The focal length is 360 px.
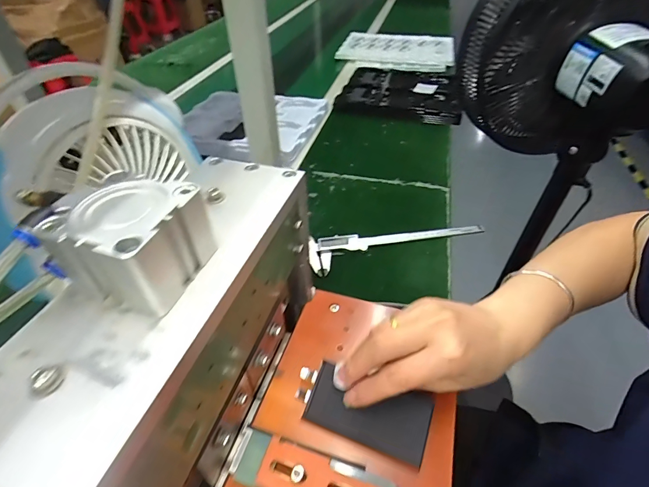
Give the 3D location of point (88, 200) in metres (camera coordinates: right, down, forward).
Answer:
(-0.110, -0.020, 0.166)

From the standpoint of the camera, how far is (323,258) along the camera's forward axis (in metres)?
0.52

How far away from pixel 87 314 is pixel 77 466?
67 mm

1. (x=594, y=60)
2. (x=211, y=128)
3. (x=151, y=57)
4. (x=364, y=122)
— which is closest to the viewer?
(x=594, y=60)

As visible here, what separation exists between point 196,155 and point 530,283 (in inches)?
16.27

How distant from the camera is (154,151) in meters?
0.41

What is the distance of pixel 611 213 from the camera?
7.444ft

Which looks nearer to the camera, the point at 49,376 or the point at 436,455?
the point at 49,376

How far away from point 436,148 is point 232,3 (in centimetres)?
54.7

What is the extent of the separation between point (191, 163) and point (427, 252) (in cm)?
35.7

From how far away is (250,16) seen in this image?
449 millimetres

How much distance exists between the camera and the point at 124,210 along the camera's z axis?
0.534 ft

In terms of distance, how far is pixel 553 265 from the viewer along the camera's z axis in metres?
0.34

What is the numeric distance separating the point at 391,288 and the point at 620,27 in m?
0.45

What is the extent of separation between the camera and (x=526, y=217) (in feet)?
2.51

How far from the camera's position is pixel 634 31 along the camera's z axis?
1.531 feet

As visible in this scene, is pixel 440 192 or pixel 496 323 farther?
pixel 440 192

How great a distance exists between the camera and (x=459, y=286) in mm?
922

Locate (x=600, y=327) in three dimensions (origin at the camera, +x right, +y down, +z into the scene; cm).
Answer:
(30.4, 9.2, 39.3)

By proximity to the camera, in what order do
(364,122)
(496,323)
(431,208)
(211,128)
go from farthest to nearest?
(364,122)
(211,128)
(431,208)
(496,323)

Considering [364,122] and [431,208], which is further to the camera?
[364,122]

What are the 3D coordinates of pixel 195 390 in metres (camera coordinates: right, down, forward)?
(-0.064, 0.073, 0.178)

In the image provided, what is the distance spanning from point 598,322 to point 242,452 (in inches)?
15.43
